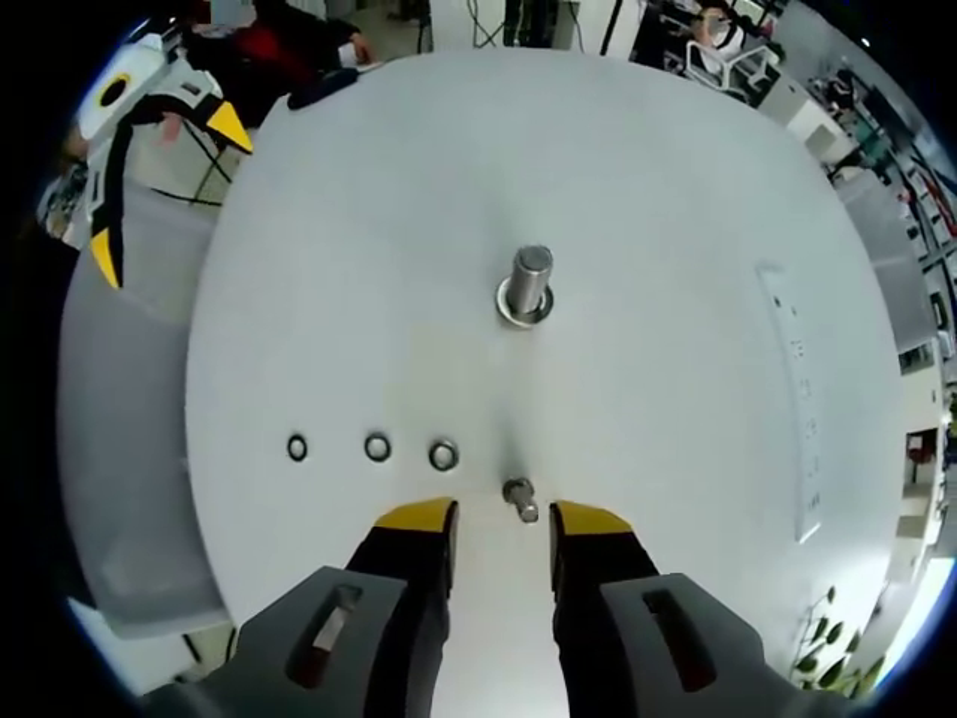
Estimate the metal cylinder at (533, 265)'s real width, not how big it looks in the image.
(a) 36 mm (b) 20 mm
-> b
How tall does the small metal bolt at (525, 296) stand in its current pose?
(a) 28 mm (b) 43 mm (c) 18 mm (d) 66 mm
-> d
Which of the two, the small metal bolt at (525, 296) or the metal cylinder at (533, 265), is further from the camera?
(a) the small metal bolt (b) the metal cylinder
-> a
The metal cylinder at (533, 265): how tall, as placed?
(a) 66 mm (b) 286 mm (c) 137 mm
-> a
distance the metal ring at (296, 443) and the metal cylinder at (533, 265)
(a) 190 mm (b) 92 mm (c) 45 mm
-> a
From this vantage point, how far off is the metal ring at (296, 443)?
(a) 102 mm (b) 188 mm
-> b
